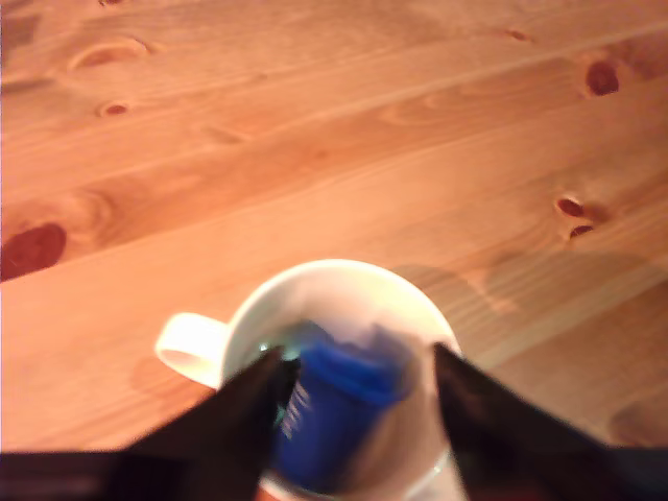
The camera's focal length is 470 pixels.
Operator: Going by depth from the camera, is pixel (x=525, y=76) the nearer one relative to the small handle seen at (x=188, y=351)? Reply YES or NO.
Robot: NO
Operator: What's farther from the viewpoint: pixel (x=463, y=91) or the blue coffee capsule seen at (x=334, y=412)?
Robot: That's pixel (x=463, y=91).
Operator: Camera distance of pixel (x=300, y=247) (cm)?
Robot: Somewhere near 26.5 cm.
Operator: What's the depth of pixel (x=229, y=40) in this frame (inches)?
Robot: It's about 13.4 in away.
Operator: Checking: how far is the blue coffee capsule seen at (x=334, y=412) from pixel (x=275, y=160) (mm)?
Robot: 171 mm
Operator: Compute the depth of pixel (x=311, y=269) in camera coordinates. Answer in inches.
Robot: I'd say 6.7 in.
